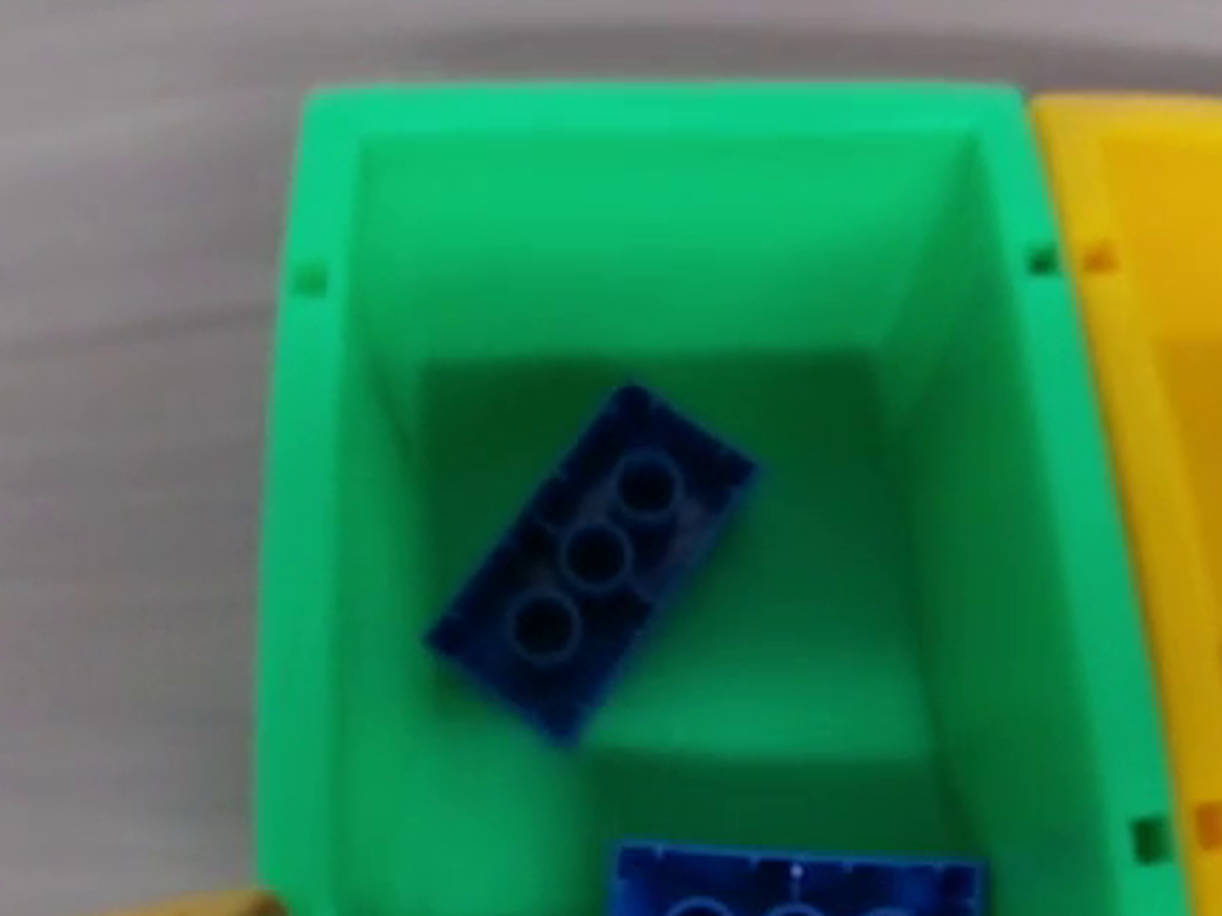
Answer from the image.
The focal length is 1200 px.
Jaw opening for the blue lego seen at [625, 519]?
[A] 6.2 cm
[B] 3.0 cm
[C] 1.4 cm
[B] 3.0 cm
Measure longest side of the blue lego seen at [625, 519].
[A] 4.4 cm
[B] 6.1 cm
[C] 8.6 cm
[D] 12.1 cm
[B] 6.1 cm
Estimate the distance between the camera and the blue lego seen at [625, 519].
[A] 11.0 cm
[B] 21.2 cm
[B] 21.2 cm
